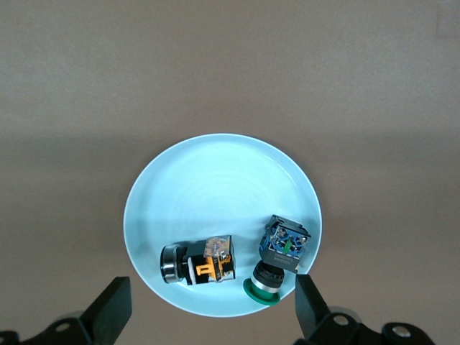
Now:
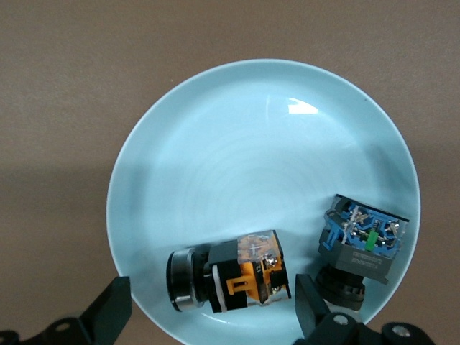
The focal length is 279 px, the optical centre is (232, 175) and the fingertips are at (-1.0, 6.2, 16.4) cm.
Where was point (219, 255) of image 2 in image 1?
[193, 251]
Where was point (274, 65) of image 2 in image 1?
[235, 137]
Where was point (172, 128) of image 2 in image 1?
[168, 168]
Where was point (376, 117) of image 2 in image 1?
[299, 172]
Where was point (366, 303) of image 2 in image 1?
[284, 283]
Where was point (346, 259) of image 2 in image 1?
[270, 257]
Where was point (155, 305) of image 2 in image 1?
[152, 278]
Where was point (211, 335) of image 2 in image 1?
[188, 299]
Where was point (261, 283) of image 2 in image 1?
[217, 269]
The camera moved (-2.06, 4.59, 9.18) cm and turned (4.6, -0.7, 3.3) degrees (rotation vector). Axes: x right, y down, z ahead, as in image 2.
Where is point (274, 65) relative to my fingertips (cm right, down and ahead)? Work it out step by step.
Match in image 1: (235, 137)
Lens distortion: small
Without the rotation = (235, 137) rotated by (-4.6, 0.7, -3.3) degrees = (237, 159)
Shift in y = 159 - 65 = 94 px
Pixels from centre = 159 - 175 = -16 px
Depth = (focal length * move down - pixels from centre * move ahead) / shift = (279 * 4.59 - (-16) * 9.18) / 94 = (1280.61 - (-146.88)) / 94 = 1427.49 / 94 = 15.2 cm
Right of the camera = (x - centre x) * depth / focal length = (274 - 232) * 15.2 / 279 = 2.3 cm
Down from the camera = (y - centre y) * depth / focal length = (65 - 175) * 15.2 / 279 = -6.0 cm
Offset = (right, down, depth) - fingertips = (2.3, -6.0, 15.2) - (-1.0, 6.2, 16.4) = (3.3, -12.2, -1.2) cm
Between the fingers? no
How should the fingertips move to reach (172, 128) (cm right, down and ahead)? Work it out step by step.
Match in image 1: (168, 168)
Lens distortion: small
Without the rotation = (168, 168) rotated by (-4.6, 0.7, -3.3) degrees = (172, 194)
Shift in y = 194 - 128 = 66 px
Pixels from centre = 194 - 175 = 19 px
Depth = (focal length * move down - pixels from centre * move ahead) / shift = (279 * 4.59 - 19 * 9.18) / 66 = (1280.61 - 174.42) / 66 = 1106.19 / 66 = 16.8 cm
Right of the camera = (x - centre x) * depth / focal length = (172 - 232) * 16.8 / 279 = -3.6 cm
Down from the camera = (y - centre y) * depth / focal length = (128 - 175) * 16.8 / 279 = -2.8 cm
Offset = (right, down, depth) - fingertips = (-3.6, -2.8, 16.8) - (-1.0, 6.2, 16.4) = (-2.6, -9.0, 0.4) cm
Between the fingers? no
